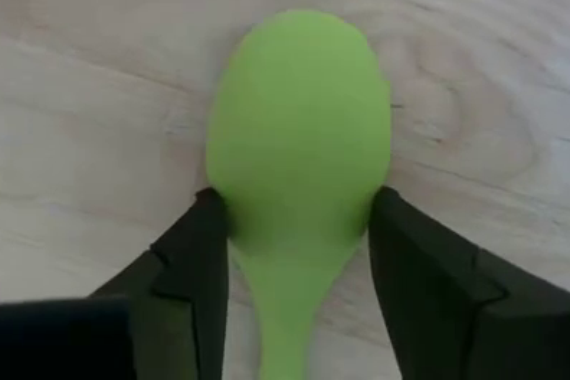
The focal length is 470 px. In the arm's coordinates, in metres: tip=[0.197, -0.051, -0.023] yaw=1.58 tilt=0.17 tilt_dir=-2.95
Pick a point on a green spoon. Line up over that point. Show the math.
Green spoon: at (298, 143)
Spot straight below the gripper: (298, 207)
Error right in the image ~ -0.001 m
Error up in the image ~ 0.018 m
Image right, in the arm's axes = (cos(yaw), sin(yaw)) = (cos(1.58), sin(1.58)) = (-0.009, 1.000)
Image up, in the arm's axes = (-sin(yaw), cos(yaw)) = (-1.000, -0.009)
Move = error right * image right + error up * image up = -0.001 * (-0.009, 1.000) + 0.018 * (-1.000, -0.009) = (-0.018, -0.001) m
Target = tip + move = (0.197, -0.051) + (-0.018, -0.001) = (0.179, -0.052) m
Length of the move = sqrt((-0.018)**2 + (-0.001)**2) = 0.018 m
Lined up before moving (within 0.02 m)? 0.018 < 0.02, so yes
